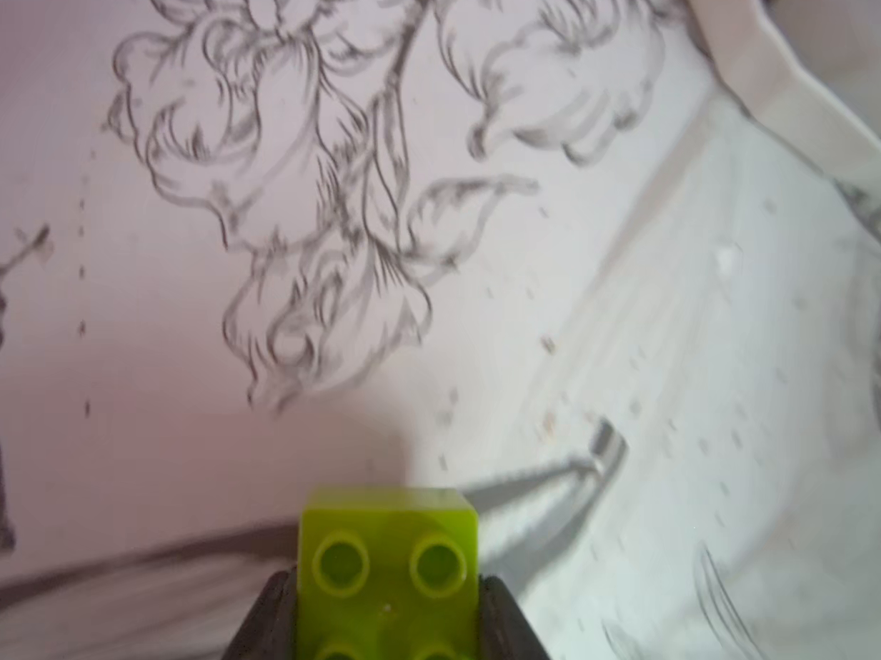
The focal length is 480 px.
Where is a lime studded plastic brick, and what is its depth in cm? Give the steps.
Position in the image: (389, 542)
Edges: (298, 600), (477, 600)
Size in pixels = 477 - 298 = 179 px
True size ≈ 3.0 cm
Distance = focal length * true size / size in pixels = 480 * 3.0 / 179 = 8.0 cm
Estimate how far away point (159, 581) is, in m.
0.106
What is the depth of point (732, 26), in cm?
11.5
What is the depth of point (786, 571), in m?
0.123
